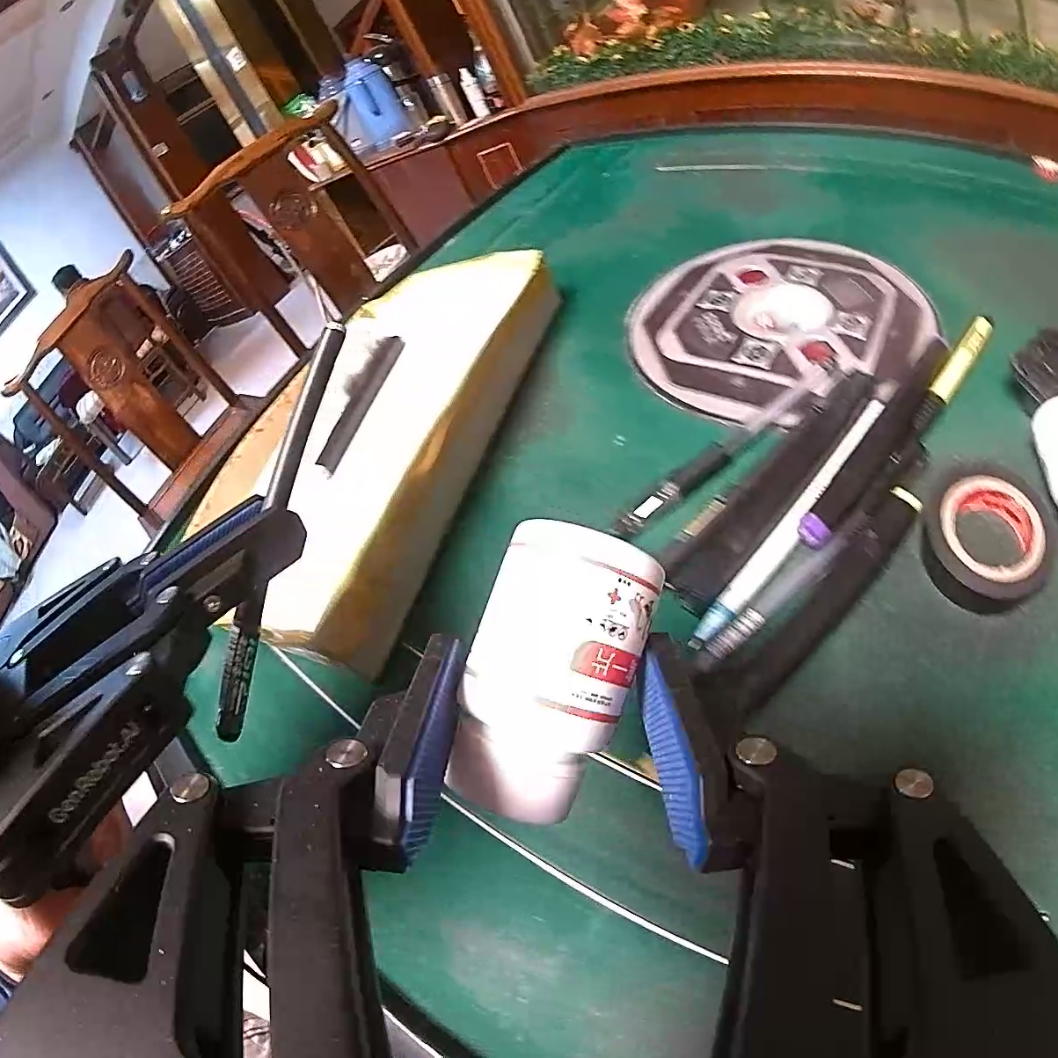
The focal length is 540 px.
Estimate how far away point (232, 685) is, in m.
0.150
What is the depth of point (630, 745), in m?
0.178
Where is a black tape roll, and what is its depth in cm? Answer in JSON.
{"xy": [993, 539], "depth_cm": 16.5}
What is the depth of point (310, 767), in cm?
7.1
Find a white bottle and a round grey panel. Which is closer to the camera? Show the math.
White bottle: at (562, 618), depth ≈ 10.0 cm
Round grey panel: at (781, 327), depth ≈ 27.9 cm
Depths: 10.0 < 27.9
Answer: white bottle
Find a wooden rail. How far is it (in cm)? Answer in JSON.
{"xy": [817, 98], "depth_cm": 82.9}
